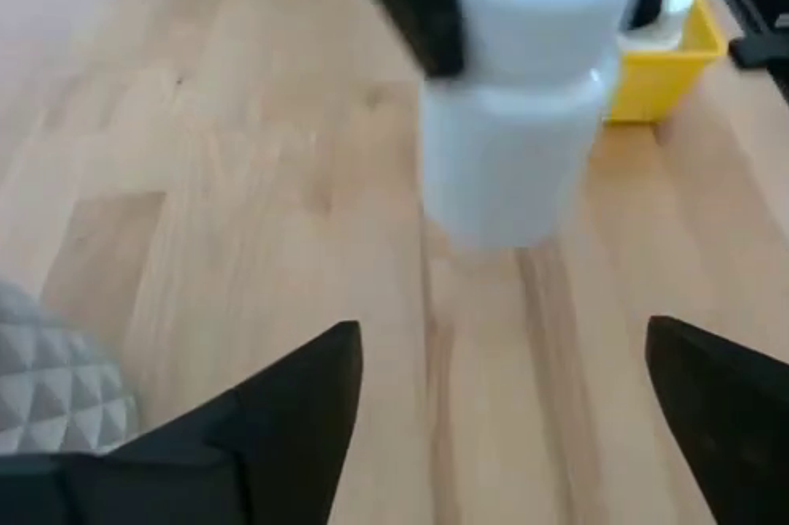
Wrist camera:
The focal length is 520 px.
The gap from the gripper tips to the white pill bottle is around 4.7 centimetres.
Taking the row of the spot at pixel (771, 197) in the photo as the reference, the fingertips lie below it.
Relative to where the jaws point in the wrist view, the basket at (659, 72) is 4.9 centimetres up.
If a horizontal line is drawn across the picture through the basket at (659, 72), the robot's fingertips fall below it.
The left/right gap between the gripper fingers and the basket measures 9.8 centimetres right.
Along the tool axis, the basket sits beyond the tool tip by 19.0 centimetres.
